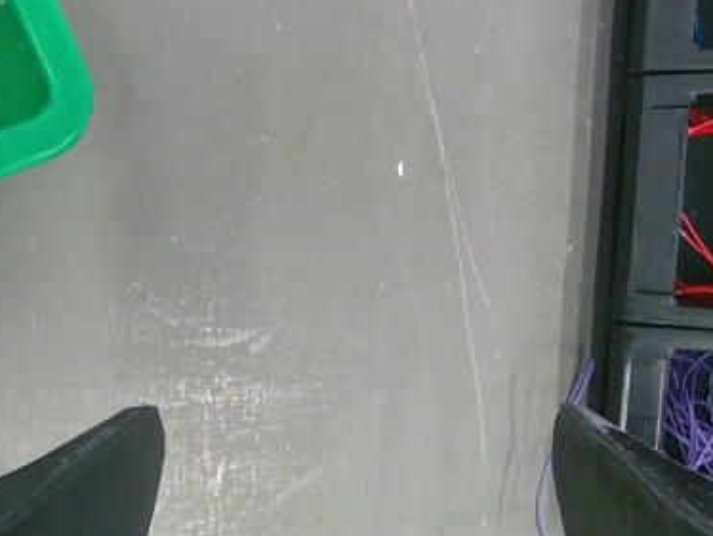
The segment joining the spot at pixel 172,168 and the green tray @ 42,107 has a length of 3 in.
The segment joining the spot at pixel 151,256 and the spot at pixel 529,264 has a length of 8 in.
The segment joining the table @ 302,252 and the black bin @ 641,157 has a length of 7 in.
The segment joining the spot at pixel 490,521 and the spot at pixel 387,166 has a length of 7 in.
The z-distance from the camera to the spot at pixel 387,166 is 13 in.
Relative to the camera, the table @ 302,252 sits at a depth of 12 in.
